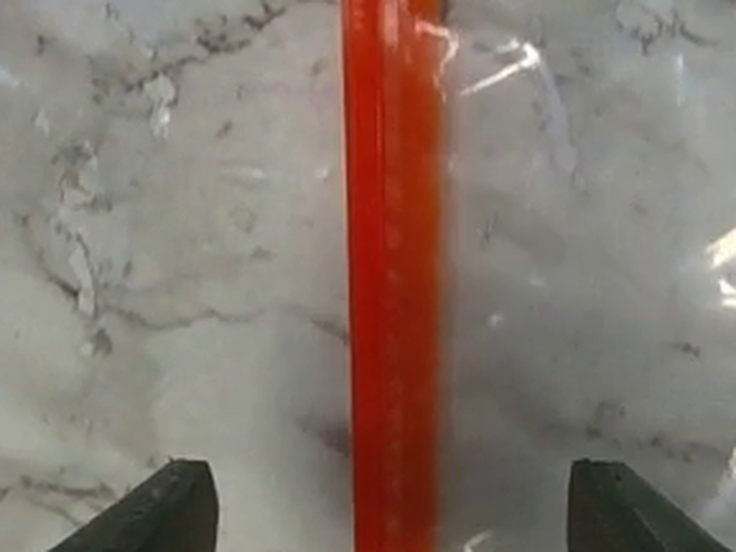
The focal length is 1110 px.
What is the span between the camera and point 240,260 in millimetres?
165

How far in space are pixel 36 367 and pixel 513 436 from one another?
76mm

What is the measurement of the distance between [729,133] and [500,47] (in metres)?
0.032

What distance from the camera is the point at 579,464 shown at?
0.148 meters

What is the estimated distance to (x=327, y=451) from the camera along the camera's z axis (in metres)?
0.173

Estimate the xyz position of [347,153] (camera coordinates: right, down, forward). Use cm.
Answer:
(-0.3, -1.7, 15.6)

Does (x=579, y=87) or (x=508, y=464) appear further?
(x=508, y=464)

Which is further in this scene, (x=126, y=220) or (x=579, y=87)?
(x=126, y=220)

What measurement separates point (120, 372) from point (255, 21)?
60 mm

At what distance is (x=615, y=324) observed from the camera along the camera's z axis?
0.511 feet

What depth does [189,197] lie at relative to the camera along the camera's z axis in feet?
0.537

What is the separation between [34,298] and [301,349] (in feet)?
0.141

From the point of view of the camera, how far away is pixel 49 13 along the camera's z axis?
0.159 metres

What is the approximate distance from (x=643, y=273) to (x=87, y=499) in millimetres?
99

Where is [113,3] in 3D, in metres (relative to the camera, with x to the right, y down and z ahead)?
(-0.035, -0.037, 0.156)

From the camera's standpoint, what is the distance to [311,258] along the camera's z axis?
0.163m

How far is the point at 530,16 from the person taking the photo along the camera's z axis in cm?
14.5

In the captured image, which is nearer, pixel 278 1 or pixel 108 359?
pixel 278 1

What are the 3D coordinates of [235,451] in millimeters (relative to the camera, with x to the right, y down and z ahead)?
(-21, 28, 176)

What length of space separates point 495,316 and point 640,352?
0.85 inches

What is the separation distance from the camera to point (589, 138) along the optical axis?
148 millimetres
